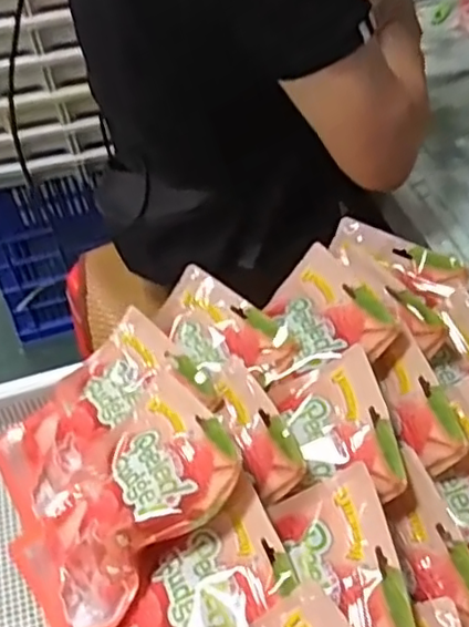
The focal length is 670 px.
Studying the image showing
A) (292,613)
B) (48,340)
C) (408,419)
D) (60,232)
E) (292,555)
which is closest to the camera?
(292,613)

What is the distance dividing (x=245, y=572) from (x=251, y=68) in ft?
1.540

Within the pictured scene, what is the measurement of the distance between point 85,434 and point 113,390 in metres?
0.051

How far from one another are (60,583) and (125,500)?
90 mm

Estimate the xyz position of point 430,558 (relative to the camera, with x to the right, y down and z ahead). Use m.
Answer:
(0.146, 0.182, 0.473)

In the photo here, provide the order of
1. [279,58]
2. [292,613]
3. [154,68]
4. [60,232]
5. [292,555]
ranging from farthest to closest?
[60,232] → [154,68] → [279,58] → [292,555] → [292,613]

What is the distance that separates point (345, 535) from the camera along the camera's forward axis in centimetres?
47.7

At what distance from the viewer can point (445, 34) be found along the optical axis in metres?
1.188

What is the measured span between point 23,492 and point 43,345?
1037 millimetres

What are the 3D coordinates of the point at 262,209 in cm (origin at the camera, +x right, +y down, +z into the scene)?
(3.5, -11.8, 82.8)

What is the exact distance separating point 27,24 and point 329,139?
27.71 inches

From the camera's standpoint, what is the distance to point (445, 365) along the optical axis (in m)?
0.628

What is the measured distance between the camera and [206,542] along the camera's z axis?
1.677 feet

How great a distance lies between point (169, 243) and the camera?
0.859 meters

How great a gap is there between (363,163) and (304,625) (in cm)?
47.9

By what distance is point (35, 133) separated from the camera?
1.328 metres

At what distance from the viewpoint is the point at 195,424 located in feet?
1.845

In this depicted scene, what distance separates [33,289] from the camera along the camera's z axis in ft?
5.187

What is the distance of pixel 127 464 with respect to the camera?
1.841 feet

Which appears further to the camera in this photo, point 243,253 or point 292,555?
point 243,253

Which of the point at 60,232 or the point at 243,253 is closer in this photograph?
the point at 243,253

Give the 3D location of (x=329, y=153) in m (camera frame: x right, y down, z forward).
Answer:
(0.099, -0.160, 0.725)

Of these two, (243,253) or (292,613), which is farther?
(243,253)
